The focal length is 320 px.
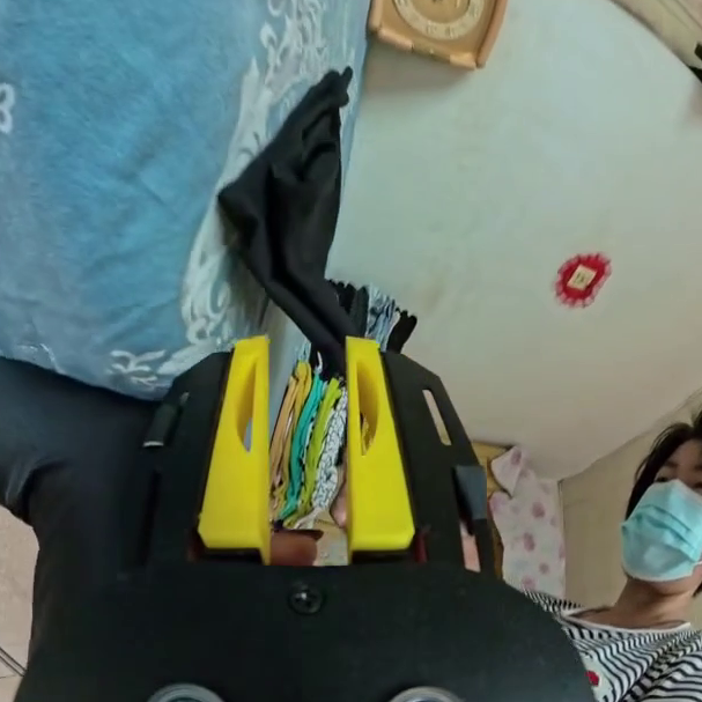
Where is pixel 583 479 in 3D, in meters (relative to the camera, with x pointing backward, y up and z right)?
(-3.295, -1.544, 2.932)

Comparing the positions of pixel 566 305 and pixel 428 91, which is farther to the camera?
pixel 566 305

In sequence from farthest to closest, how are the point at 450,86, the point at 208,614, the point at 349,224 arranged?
the point at 349,224 → the point at 450,86 → the point at 208,614

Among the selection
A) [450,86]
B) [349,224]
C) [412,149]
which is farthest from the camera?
[349,224]

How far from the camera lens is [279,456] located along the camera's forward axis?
3.126 ft

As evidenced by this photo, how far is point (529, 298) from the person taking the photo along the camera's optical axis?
68.12 inches

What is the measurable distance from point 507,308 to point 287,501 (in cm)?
159.6

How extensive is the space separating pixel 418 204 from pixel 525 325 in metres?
1.05

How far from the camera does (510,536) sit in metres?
2.36

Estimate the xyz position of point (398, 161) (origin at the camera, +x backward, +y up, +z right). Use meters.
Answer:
(-1.247, 0.802, 0.221)

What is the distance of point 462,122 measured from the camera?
108.7 centimetres

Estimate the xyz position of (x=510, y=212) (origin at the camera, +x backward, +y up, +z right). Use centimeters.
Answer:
(-136.3, 64.3, 76.6)

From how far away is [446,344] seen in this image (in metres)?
2.10

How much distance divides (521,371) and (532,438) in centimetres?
115.1

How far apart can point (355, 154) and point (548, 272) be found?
1.17 m

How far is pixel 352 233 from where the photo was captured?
1544mm

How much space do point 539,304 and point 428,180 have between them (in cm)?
99.9

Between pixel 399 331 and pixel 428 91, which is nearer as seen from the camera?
pixel 428 91

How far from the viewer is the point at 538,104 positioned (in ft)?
3.17

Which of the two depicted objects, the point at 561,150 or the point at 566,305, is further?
the point at 566,305

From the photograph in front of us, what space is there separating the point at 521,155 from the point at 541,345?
126.5cm

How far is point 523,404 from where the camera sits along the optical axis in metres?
2.52

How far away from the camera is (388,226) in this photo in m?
1.50
